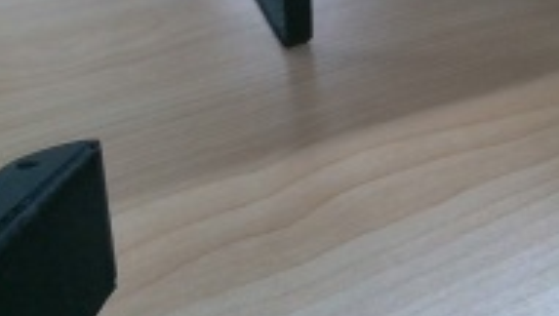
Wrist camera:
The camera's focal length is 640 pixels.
Under 10 centimetres from the camera, the point at column 528, row 264?
no

The point at column 358, row 314 vs the point at column 463, row 77, which is nearer the lens?
the point at column 358, row 314

How much further away from here is the point at column 370, row 109 than the point at column 349, row 264?
4.4 centimetres

Estimate, in the real 3D scene, the distance from the point at column 455, row 112 to the point at column 528, row 264.
7.1 centimetres

Straight-line distance, the point at column 370, row 109 to the point at column 349, row 264?
7.1 centimetres

Give the depth of the point at column 455, row 112 relative to the camera.
24.9 centimetres

